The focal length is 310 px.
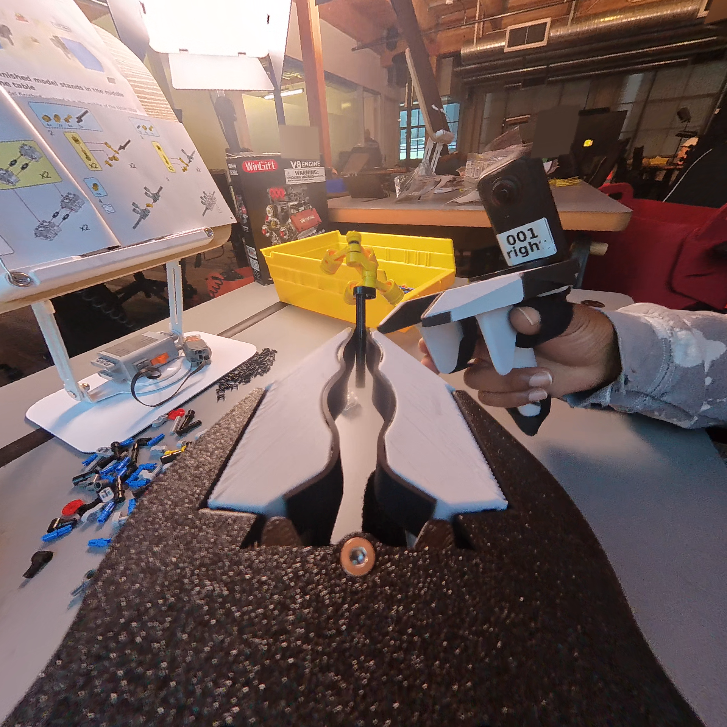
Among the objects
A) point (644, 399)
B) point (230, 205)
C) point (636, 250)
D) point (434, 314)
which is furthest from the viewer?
point (230, 205)

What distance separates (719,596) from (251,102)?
18.842ft

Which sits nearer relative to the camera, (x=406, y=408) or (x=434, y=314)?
(x=406, y=408)

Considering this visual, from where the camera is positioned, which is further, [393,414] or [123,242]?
[123,242]

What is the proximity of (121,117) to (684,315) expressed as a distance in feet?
1.840

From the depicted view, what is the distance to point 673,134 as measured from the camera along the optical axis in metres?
4.957

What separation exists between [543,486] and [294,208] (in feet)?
2.403

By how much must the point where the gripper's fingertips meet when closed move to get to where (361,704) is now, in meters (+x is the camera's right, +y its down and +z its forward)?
(0.000, 0.057, -0.115)

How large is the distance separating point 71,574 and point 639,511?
0.400 meters

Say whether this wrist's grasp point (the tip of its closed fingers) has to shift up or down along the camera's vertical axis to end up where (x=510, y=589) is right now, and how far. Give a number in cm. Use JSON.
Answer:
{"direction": "down", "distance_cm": 5.0}

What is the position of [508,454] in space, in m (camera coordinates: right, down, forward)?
(0.036, 0.023, 0.076)

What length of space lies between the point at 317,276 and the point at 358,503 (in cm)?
36.9

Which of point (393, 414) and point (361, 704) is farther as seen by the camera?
point (393, 414)

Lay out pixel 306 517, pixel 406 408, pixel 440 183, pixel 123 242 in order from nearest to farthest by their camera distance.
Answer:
1. pixel 306 517
2. pixel 406 408
3. pixel 123 242
4. pixel 440 183

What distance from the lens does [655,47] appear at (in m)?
4.537

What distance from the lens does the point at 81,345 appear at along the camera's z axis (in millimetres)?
1658

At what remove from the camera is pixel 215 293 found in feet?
6.451

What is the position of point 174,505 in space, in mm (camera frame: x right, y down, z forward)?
(-39, 30, 64)

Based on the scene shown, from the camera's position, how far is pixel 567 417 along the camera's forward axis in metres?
0.308

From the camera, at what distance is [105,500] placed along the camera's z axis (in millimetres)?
245

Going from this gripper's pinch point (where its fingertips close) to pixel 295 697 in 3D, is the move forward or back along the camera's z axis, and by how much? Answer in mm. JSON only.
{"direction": "back", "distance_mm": 114}

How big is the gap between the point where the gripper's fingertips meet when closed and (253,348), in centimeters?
34.0

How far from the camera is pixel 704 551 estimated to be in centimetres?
19.9

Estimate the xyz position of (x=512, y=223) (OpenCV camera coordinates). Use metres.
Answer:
(0.120, -0.112, 0.244)

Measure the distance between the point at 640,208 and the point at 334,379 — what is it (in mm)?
1400

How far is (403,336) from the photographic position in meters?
0.469

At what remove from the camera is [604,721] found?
0.037m
